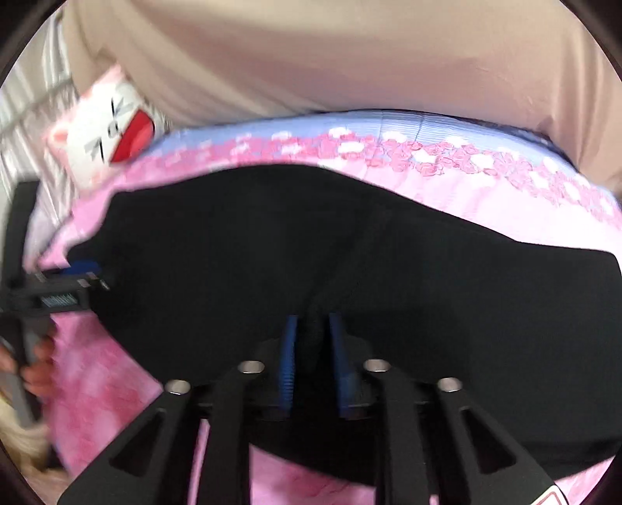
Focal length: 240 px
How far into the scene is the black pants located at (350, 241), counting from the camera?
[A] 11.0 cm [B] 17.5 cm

B

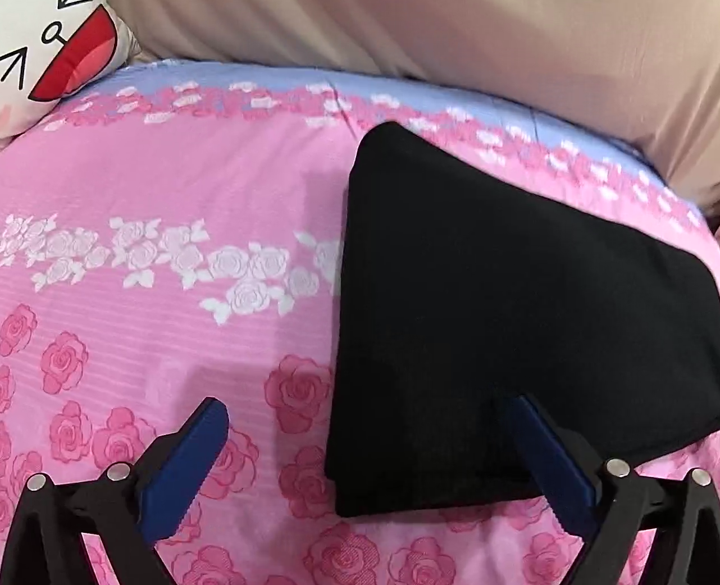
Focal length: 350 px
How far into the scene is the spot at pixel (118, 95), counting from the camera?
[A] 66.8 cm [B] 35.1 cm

B

